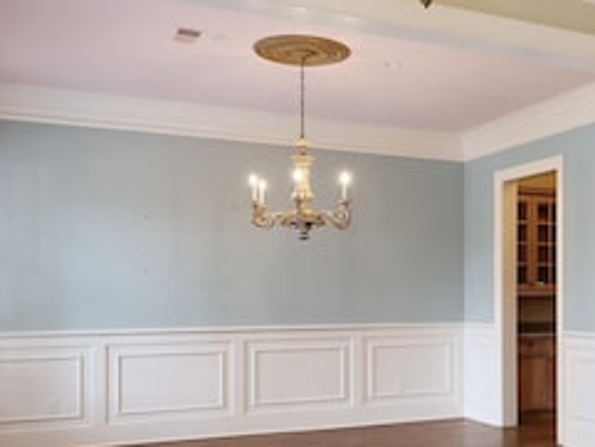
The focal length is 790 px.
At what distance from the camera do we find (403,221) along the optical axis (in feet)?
24.3

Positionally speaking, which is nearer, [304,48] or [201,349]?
[304,48]

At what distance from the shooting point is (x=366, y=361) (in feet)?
23.5

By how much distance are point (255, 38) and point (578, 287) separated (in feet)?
9.76

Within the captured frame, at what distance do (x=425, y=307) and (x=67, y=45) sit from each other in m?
3.76

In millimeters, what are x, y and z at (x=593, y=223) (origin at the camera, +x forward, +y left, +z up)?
(5653, -2209, 14)

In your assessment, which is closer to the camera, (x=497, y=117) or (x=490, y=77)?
(x=490, y=77)

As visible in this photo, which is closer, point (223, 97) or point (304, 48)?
point (304, 48)

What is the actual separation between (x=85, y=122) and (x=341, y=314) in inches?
101

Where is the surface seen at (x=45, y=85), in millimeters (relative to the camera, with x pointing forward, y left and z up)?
(6439, 1734, 975)

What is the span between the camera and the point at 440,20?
316 centimetres

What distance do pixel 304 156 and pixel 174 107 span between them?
1.65 meters

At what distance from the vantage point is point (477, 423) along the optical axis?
7012 millimetres

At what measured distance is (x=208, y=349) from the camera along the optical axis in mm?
6822

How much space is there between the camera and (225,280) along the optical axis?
6932 mm

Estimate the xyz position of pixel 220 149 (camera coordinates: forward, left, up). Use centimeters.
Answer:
(697, 57, 60)

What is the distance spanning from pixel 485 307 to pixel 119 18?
404 cm

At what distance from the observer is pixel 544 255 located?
7.77 meters

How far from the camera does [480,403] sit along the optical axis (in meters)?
7.14

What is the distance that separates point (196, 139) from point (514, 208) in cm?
278

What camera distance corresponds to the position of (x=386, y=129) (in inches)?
287
